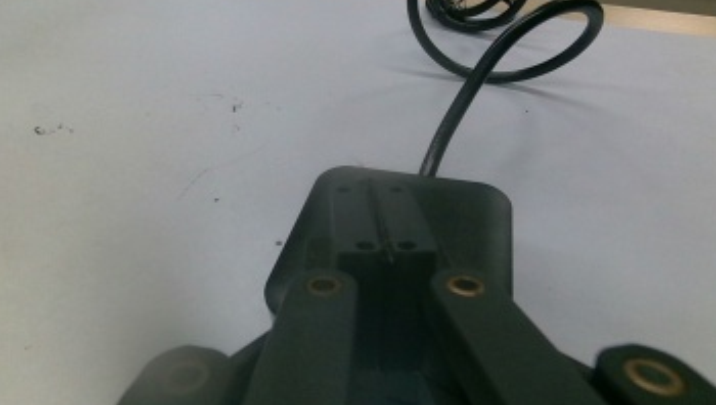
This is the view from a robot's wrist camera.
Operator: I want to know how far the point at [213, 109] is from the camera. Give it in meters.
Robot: 0.282 m
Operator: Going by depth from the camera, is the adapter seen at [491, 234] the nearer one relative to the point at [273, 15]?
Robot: Yes
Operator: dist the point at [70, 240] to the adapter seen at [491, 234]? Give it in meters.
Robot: 0.195 m
